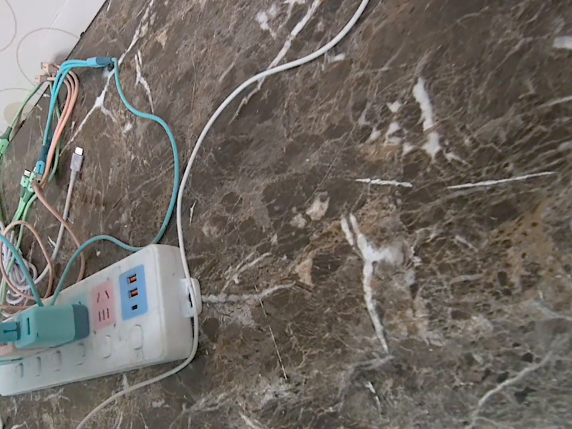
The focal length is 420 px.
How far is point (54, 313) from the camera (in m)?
0.330
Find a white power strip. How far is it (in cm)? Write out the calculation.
Pixel: (134, 296)
Endpoints: (84, 279), (105, 374)
Size in the image = √((105 − 84)² + (374 − 279)²) = 97 px
True size ≈ 7.8 cm
Depth = focal length × true size ÷ size in the image = 420 × 7.8 ÷ 97 = 33.8 cm
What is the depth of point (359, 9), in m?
0.232
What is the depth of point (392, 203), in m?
0.214
